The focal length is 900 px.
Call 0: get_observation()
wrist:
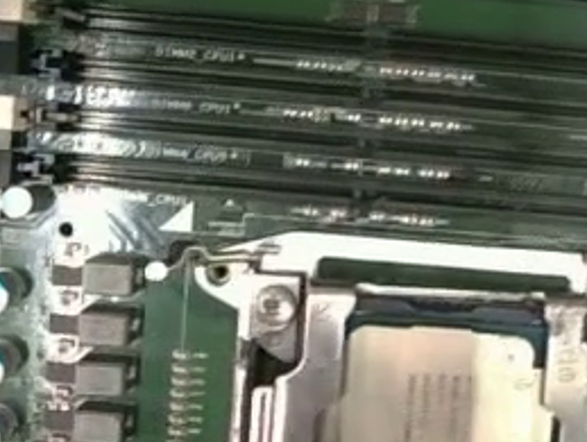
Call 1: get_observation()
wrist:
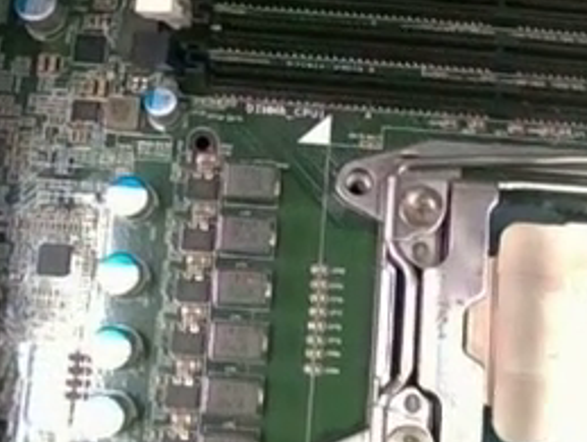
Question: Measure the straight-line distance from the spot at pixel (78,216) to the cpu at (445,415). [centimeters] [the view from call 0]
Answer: They're about 8.8 cm apart.

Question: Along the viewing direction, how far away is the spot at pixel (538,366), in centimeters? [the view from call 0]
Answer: About 18.5 cm.

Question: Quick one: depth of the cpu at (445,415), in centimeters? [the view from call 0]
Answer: Around 18.6 cm.

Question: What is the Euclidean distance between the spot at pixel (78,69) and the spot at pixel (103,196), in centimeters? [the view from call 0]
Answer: roughly 2.7 cm

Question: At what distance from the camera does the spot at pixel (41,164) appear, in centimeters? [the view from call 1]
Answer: Somewhere near 18.8 cm.

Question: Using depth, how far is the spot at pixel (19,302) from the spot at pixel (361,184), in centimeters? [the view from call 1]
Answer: ~7.3 cm

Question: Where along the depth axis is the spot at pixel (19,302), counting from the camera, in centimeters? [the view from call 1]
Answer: I'd estimate 18.3 cm.

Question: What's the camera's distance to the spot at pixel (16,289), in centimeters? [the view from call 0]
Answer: Close to 19.3 cm.

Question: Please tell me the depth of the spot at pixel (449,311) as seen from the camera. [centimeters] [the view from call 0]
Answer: That's 18.5 cm.

